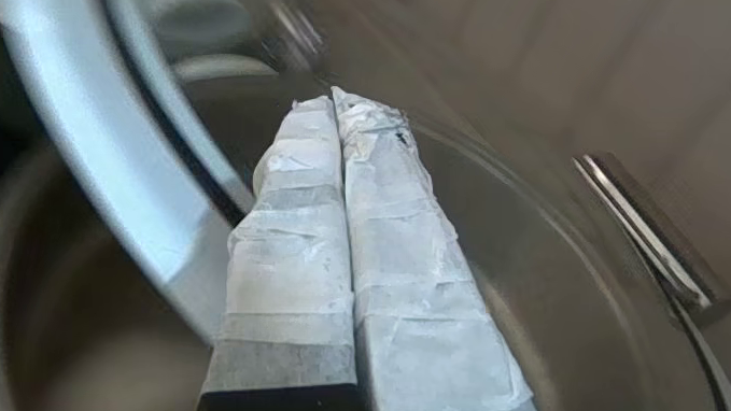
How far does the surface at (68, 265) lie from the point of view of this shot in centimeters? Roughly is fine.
35 cm.
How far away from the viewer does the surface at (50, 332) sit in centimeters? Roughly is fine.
34 cm.
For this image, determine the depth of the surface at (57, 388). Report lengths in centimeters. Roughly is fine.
33 cm.
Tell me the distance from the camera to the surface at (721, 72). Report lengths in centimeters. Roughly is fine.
45 cm.
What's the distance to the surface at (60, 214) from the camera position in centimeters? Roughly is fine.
34 cm.
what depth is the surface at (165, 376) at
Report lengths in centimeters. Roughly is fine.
38 cm.
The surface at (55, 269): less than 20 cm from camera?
No.
